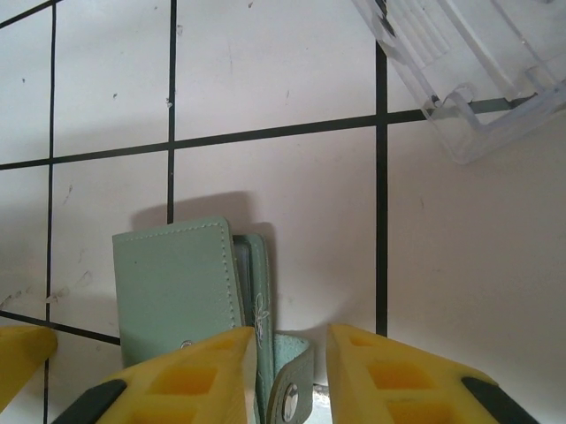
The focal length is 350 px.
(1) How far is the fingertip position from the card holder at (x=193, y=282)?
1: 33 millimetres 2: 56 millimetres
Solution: 2
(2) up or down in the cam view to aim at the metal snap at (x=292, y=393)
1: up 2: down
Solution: 2
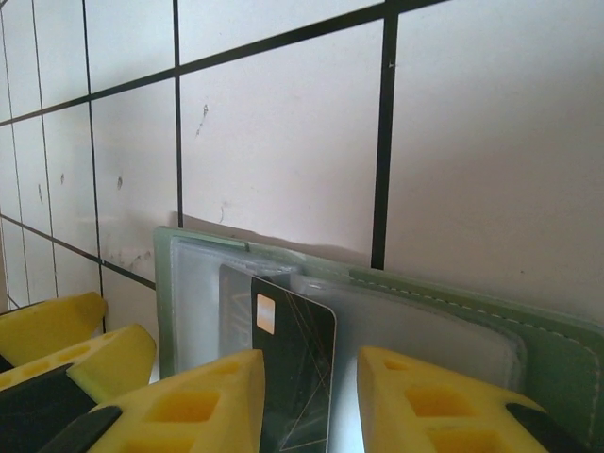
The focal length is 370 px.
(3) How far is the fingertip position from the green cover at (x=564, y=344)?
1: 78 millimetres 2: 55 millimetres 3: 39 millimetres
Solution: 2
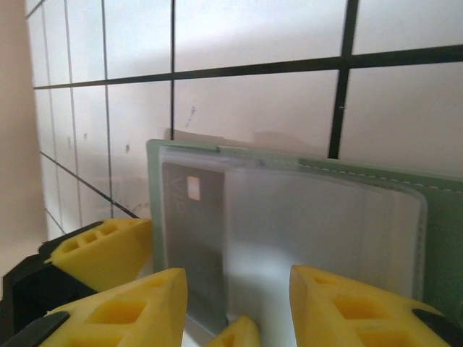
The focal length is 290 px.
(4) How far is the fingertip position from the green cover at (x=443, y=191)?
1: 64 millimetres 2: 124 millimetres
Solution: 1
